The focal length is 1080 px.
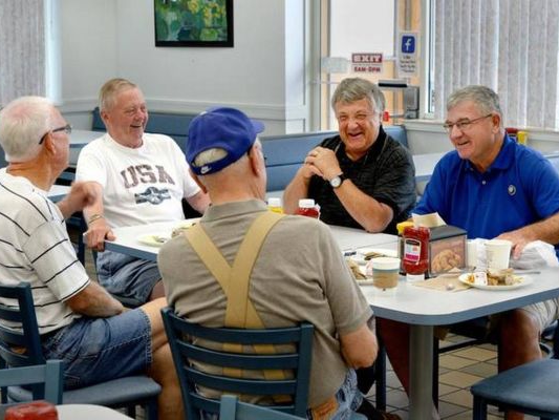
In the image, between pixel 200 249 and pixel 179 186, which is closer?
pixel 200 249

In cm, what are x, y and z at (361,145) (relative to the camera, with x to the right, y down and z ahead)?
(33, -26, 439)

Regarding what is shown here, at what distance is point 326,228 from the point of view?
267 cm

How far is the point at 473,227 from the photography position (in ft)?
13.7

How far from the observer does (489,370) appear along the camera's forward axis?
5.23 metres

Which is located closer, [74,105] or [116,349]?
[116,349]

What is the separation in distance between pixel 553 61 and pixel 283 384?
16.6ft

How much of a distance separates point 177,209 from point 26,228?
4.95 feet

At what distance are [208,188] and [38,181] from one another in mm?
980

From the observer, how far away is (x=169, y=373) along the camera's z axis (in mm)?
3602

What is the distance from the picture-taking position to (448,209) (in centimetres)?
430

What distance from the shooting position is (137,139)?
479cm

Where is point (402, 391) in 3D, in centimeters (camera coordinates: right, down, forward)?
(56, 82, 492)

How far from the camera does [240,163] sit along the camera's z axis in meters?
2.77

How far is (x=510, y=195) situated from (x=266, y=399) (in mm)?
1652

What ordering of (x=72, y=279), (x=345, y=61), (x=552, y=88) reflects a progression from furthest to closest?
(x=345, y=61) → (x=552, y=88) → (x=72, y=279)

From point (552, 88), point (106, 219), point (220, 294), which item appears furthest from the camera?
point (552, 88)

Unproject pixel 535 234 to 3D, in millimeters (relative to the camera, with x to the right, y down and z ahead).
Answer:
(907, 87, 3839)

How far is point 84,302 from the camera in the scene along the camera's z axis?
340 centimetres

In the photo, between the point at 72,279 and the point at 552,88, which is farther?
the point at 552,88

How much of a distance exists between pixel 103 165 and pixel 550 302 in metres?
1.96

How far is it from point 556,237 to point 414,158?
132 inches

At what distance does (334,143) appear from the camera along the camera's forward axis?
460 cm
